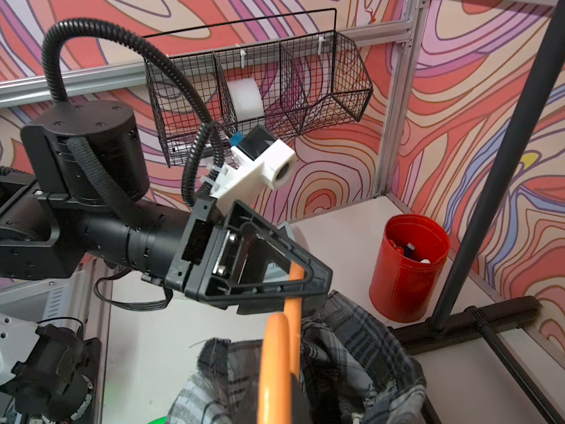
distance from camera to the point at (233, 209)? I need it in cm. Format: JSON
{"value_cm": 20.9}

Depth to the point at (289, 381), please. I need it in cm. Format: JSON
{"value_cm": 6.9}

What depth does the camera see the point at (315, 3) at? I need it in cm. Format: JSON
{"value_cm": 58.7}

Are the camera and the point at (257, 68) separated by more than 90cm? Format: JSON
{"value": false}

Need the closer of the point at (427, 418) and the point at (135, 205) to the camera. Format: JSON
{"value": "point at (135, 205)"}

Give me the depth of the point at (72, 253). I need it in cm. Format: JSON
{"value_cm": 24.4}

